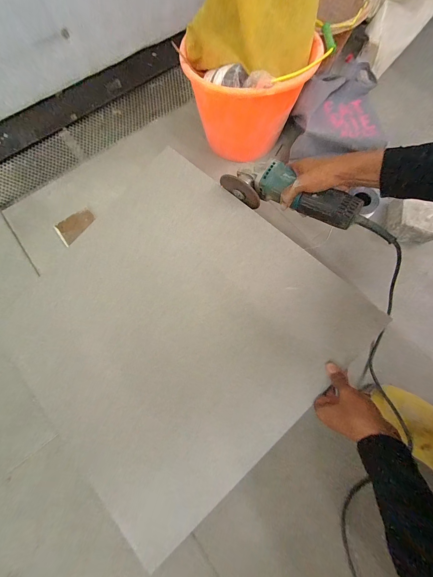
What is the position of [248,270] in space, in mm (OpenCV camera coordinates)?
(64, -33, 476)

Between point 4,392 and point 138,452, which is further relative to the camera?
point 4,392

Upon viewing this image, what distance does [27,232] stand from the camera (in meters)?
0.634

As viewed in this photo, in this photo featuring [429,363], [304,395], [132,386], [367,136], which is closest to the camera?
[304,395]

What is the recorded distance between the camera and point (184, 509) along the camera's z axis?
39.8cm

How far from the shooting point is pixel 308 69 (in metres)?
0.504

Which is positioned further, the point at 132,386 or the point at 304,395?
the point at 132,386

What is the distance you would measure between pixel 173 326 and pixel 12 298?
42.0cm

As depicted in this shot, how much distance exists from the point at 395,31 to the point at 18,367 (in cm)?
134.9

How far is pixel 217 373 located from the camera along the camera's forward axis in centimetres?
44.7

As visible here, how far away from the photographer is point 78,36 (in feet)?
2.109

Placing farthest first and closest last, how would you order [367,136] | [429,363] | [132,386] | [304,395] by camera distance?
[367,136]
[429,363]
[132,386]
[304,395]

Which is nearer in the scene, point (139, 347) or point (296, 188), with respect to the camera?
point (296, 188)

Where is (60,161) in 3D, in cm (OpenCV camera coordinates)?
(-47.4, -38.0, 73.1)

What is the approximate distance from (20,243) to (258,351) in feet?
2.167

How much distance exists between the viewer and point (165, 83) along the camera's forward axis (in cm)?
81.9

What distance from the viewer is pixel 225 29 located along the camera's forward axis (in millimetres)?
487

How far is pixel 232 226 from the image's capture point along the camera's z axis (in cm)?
49.7

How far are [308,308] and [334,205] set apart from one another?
0.188 metres

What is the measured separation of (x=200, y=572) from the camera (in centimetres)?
40.7

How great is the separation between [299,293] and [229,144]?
46.8 cm

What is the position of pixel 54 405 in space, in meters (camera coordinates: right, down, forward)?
(-0.339, 0.248, 0.484)

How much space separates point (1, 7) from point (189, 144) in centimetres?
45.8
